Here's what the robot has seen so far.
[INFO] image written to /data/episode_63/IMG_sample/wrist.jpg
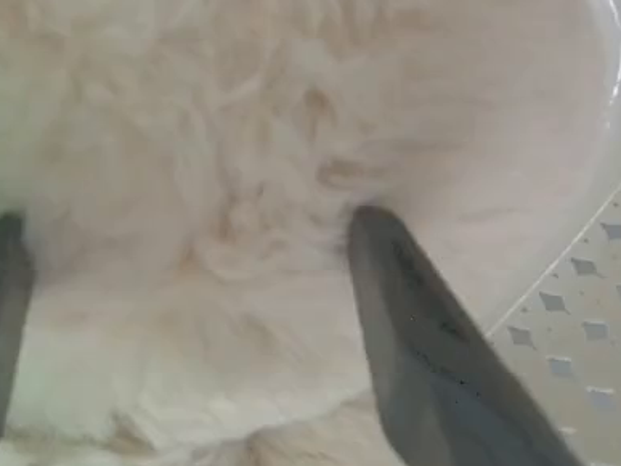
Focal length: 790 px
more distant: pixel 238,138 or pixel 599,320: Pixel 599,320.
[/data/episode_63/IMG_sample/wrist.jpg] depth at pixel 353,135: 11 centimeters.
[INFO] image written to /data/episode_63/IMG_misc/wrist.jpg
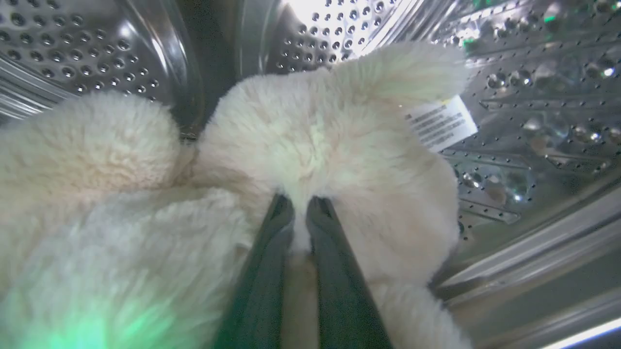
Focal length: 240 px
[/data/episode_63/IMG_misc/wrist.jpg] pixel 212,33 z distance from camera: 25 centimeters.
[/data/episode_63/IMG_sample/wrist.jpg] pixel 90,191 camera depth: 10 centimeters.
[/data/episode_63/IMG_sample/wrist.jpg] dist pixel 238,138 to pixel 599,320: 14 centimeters.
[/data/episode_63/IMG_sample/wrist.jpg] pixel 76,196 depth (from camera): 10 centimeters.
